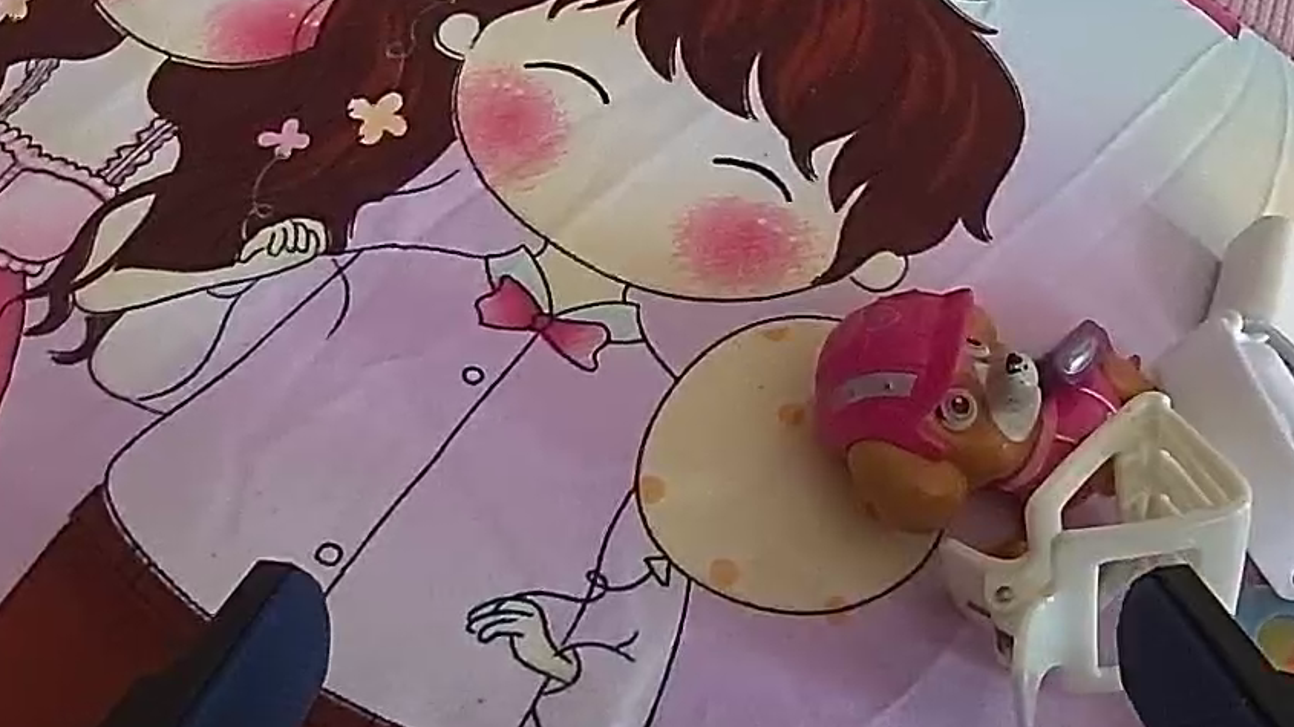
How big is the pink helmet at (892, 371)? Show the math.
Actual size ≈ 2.6 cm
Opposite edges: (888, 441), (898, 295)
Size in the image = √((898 − 888)² + (441 − 295)²) = 146 px
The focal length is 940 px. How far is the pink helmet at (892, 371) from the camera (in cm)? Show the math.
Depth = focal length × actual size ÷ size in the image = 940 × 2.6 ÷ 146 = 16.7 cm
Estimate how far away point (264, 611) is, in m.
0.093
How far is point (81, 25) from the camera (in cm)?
18.1
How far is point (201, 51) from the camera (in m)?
0.186
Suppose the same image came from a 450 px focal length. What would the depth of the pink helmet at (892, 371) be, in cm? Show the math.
Depth = focal length × actual size ÷ size in the image = 450 × 2.6 ÷ 146 = 8.0 cm
